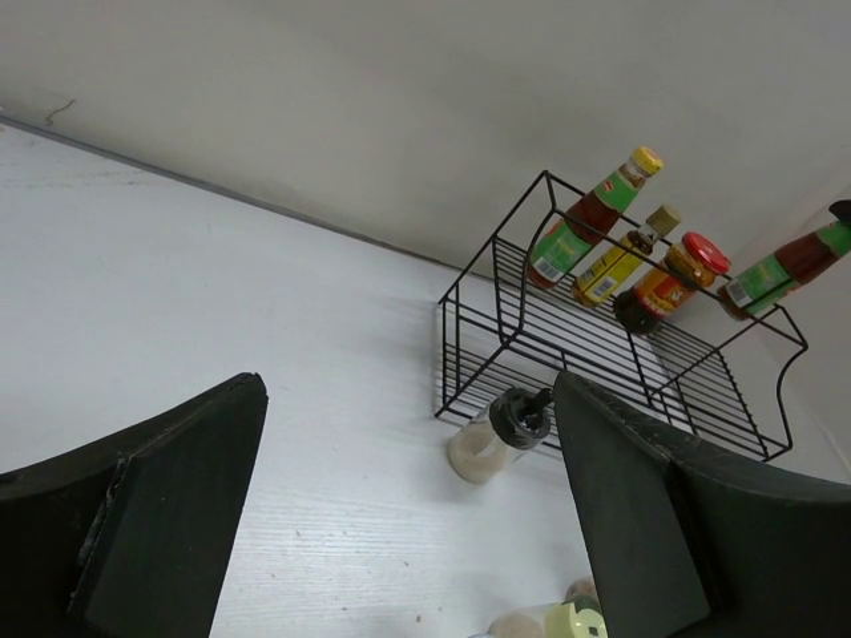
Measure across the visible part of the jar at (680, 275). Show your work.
Actual size ≈ 14.4 cm
Endpoints: (625, 328), (714, 244)
Apparent size = √((714 - 625)² + (328 - 244)²) = 122 px
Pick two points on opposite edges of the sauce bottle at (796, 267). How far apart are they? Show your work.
Actual size ≈ 5.0 cm
Endpoints: (781, 247), (808, 282)
Apparent size = √((808 - 781)² + (282 - 247)²) = 44 px
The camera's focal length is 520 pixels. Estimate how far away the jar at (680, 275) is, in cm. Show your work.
Depth = focal length × actual size / apparent size = 520 × 14.4 / 122 = 61.4 cm
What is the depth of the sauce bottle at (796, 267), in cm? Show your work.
Depth = focal length × actual size / apparent size = 520 × 5.0 / 44 = 59.1 cm
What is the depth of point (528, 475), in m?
0.624
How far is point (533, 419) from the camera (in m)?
0.521
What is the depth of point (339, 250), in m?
0.706
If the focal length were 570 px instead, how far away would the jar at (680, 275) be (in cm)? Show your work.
Depth = focal length × actual size / apparent size = 570 × 14.4 / 122 = 67.3 cm
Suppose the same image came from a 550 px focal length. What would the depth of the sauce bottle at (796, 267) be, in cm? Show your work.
Depth = focal length × actual size / apparent size = 550 × 5.0 / 44 = 62.5 cm
